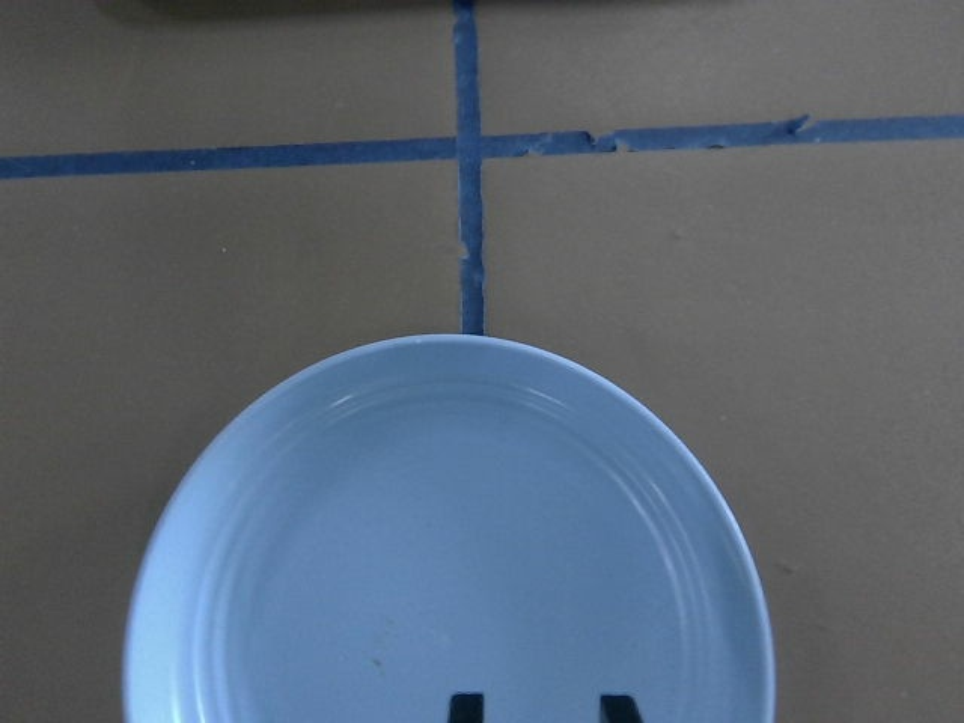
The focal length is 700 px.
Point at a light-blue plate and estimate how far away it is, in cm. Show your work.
Location: (437, 518)
Edge pixels: (157, 529), (738, 529)
Apparent size = 738 - 157 = 581 px
True size: about 19.2 cm
Distance from the camera = focal length * true size / apparent size = 700 * 19.2 / 581 = 23.1 cm
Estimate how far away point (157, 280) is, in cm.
27.3
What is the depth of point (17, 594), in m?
0.251
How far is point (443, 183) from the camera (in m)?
0.276
